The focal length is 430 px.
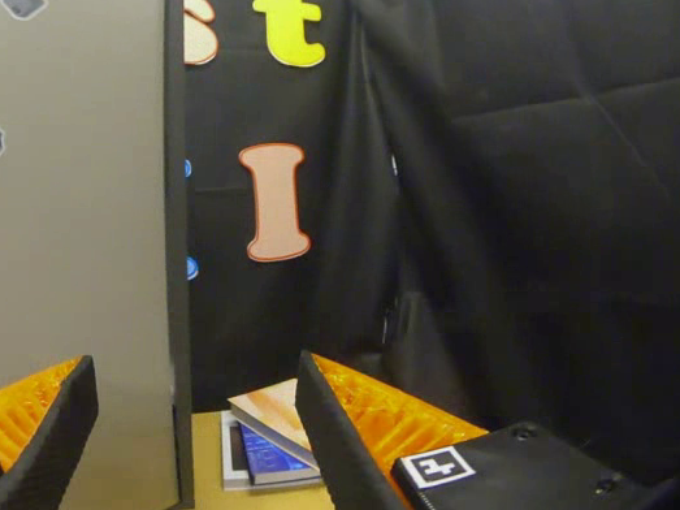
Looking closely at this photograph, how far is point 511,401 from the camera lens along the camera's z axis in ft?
2.718

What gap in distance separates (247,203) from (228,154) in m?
0.143

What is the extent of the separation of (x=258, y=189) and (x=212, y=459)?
698 millimetres

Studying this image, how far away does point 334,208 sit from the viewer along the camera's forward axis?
1080 mm

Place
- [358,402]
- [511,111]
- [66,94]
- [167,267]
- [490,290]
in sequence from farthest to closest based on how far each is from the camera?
1. [490,290]
2. [511,111]
3. [167,267]
4. [66,94]
5. [358,402]

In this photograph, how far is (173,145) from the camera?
1.026 ft

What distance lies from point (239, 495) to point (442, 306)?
64.7 cm

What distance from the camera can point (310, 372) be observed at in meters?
0.141

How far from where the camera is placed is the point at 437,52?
0.870 m

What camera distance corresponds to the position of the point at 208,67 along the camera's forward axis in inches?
35.11

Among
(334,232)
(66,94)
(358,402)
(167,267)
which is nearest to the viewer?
(358,402)

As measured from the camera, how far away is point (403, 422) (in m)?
0.109

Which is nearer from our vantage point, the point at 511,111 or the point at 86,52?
the point at 86,52

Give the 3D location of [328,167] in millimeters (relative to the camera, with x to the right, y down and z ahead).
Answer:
(-26, -255, 1066)

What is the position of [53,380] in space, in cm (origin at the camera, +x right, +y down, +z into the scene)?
(-8.8, 5.3, 10.9)

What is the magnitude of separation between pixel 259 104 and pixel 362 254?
0.510m

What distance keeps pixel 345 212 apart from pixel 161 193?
0.795m

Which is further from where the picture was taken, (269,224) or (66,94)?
(269,224)

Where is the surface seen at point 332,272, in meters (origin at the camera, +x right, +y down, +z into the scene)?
(-0.019, 0.052, 1.091)

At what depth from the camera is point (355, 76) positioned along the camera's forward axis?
1.083m

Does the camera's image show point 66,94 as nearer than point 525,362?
Yes

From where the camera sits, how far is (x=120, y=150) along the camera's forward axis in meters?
0.282

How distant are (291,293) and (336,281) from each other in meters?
0.124
